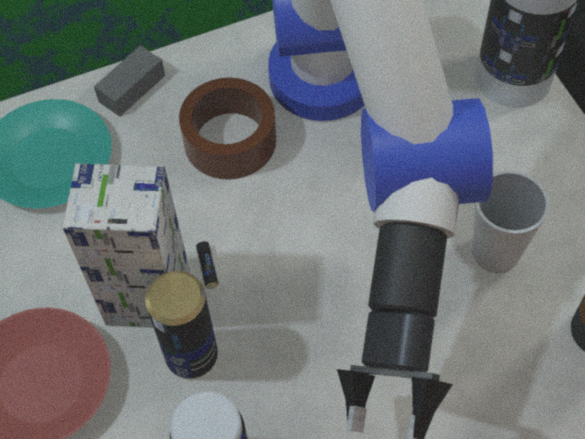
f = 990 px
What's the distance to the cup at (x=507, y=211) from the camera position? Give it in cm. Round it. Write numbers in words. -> One hundred two centimetres.
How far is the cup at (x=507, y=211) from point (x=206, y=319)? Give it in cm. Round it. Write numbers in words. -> Thirty-four centimetres.
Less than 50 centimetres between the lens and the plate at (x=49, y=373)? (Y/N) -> N.
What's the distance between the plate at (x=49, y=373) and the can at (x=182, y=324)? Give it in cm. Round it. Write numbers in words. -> Nineteen centimetres.
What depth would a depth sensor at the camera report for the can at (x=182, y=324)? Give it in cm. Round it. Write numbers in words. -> Eighty-seven centimetres.
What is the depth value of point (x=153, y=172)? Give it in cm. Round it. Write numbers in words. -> Eighty-six centimetres.
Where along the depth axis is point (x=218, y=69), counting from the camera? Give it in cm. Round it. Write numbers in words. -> One hundred seventeen centimetres.
